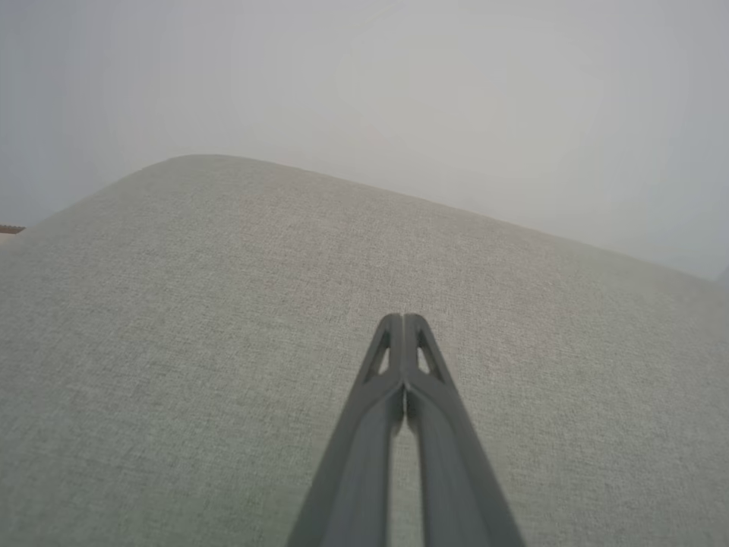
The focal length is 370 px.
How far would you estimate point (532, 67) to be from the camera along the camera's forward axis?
1.714ft

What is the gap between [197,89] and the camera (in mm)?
623

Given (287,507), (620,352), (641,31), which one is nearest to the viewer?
(287,507)

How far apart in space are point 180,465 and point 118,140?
26.97 inches

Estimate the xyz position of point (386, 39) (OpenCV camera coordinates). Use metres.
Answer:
(0.031, -0.346, 0.536)

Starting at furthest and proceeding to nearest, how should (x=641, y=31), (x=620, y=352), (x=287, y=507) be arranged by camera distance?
(x=641, y=31), (x=620, y=352), (x=287, y=507)

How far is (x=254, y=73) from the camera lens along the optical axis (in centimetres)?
59.6

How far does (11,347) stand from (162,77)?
0.55 meters

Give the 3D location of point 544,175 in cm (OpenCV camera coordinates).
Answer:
(31.1, -17.1, 61.0)

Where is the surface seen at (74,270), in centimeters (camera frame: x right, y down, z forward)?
(-19.9, -0.3, 27.5)

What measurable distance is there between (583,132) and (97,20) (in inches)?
30.67

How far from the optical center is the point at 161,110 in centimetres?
65.2

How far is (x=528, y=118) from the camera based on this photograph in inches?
22.20

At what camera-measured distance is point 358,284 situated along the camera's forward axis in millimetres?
290

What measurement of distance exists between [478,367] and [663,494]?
124 mm

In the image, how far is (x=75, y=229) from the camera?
1.037ft

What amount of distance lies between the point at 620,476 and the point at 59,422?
29.7 cm

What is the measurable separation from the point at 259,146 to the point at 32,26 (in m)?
0.38

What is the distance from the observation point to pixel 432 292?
0.29 meters

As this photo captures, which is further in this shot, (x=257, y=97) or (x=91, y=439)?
(x=257, y=97)

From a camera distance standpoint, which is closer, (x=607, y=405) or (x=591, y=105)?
(x=607, y=405)

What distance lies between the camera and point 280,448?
0.20 m

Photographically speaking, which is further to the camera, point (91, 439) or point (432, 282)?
point (432, 282)
